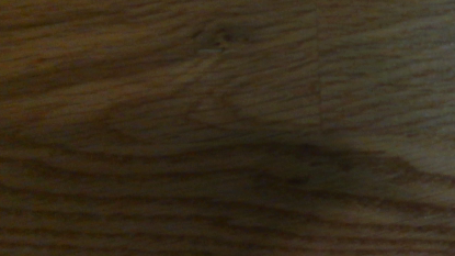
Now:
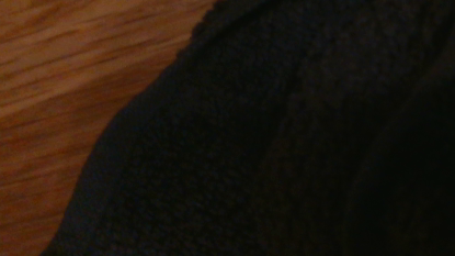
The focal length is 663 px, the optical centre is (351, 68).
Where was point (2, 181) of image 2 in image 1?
out of view
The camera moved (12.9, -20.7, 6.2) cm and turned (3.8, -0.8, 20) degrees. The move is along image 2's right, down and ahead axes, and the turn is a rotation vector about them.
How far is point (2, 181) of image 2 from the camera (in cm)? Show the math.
Match in image 1: out of view, so can't triangulate
Depth ≈ 17.3 cm
